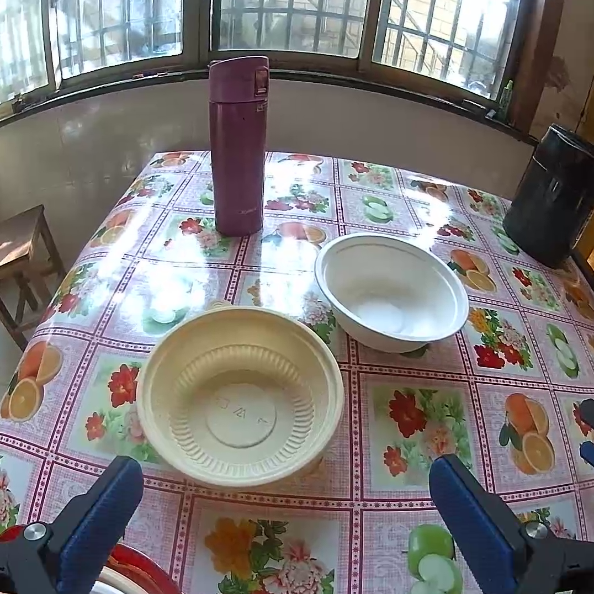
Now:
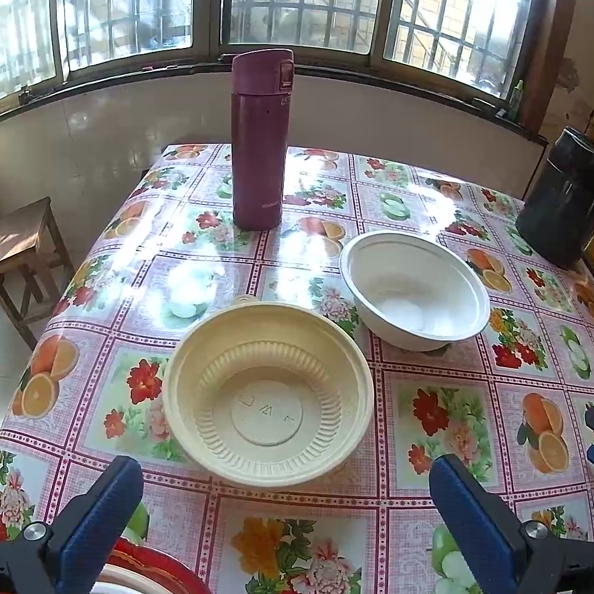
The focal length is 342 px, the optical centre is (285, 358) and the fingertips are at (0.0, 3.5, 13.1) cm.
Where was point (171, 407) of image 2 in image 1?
[145, 410]
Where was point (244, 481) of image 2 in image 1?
[217, 482]
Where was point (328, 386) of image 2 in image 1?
[301, 388]
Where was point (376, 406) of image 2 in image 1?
[351, 408]
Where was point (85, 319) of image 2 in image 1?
[69, 325]
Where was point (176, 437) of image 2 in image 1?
[150, 439]
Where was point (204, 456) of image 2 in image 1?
[177, 458]
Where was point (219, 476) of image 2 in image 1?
[192, 477]
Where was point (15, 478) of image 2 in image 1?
[1, 478]
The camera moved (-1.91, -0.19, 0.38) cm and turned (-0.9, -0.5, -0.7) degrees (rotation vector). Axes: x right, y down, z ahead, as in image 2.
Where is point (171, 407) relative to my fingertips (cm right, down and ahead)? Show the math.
In image 1: (145, 410)
Lens distortion: too large to triangulate
Depth ≈ 21.2 cm
Right of the camera ≈ -7.4 cm
Down from the camera ≈ 3.2 cm
Offset = (right, down, depth) - fingertips = (-7.4, 3.2, 21.2) - (0.0, 3.5, 13.1) = (-7.4, -0.3, 8.1) cm
Between the fingers? no
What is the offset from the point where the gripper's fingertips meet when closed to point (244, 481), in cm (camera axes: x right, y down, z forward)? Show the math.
In image 1: (217, 482)
Lens distortion: too large to triangulate
Depth ≈ 18.8 cm
Right of the camera ≈ -2.3 cm
Down from the camera ≈ 7.2 cm
Offset = (right, down, depth) - fingertips = (-2.3, 7.2, 18.8) - (0.0, 3.5, 13.1) = (-2.3, 3.7, 5.7) cm
Between the fingers? no
